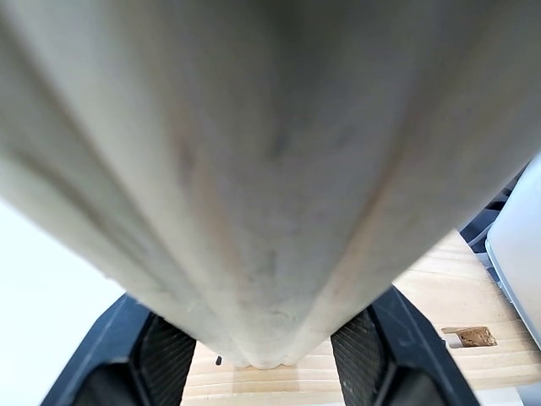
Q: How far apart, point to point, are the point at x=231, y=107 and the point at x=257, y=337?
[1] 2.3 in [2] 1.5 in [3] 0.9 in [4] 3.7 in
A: [1]
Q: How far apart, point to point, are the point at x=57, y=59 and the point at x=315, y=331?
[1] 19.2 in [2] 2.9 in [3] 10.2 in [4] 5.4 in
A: [2]
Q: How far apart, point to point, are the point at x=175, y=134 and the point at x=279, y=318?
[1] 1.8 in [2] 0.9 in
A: [1]
